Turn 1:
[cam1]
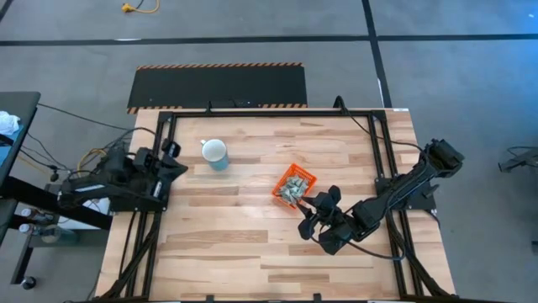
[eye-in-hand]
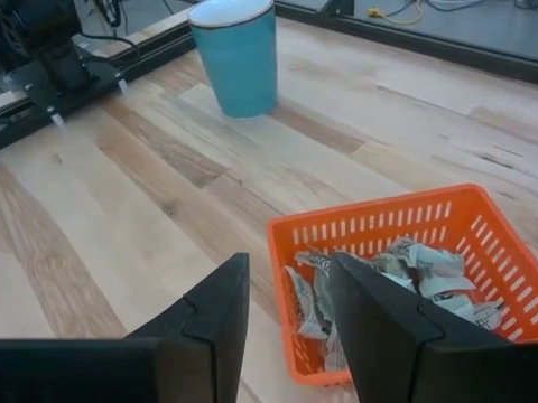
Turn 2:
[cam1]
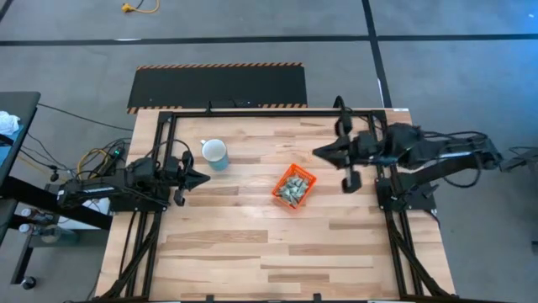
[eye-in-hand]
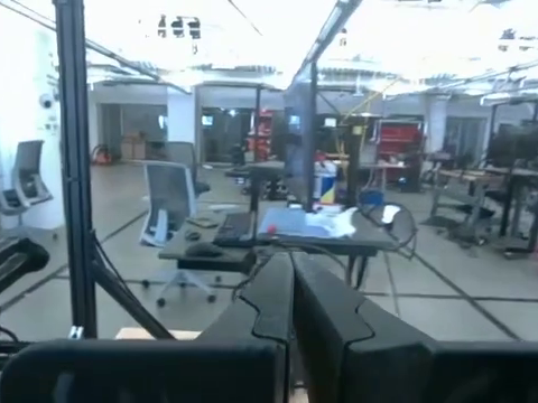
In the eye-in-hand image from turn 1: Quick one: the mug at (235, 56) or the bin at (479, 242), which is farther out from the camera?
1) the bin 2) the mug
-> 2) the mug
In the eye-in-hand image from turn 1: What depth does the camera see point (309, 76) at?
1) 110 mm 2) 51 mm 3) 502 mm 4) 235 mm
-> 3) 502 mm
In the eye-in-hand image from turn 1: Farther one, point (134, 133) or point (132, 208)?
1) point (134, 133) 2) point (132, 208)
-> 1) point (134, 133)
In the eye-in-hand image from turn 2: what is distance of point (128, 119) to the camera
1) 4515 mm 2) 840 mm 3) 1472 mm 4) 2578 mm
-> 1) 4515 mm
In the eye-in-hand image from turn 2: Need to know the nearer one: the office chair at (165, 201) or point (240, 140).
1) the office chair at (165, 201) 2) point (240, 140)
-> 1) the office chair at (165, 201)
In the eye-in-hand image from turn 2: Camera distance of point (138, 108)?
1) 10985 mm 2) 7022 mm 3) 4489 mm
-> 3) 4489 mm
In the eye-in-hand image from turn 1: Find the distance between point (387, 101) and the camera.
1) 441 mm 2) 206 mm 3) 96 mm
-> 1) 441 mm
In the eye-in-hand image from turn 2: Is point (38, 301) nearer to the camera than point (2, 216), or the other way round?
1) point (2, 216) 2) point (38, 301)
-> 2) point (38, 301)
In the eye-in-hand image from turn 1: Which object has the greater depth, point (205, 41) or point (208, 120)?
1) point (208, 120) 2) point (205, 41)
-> 1) point (208, 120)
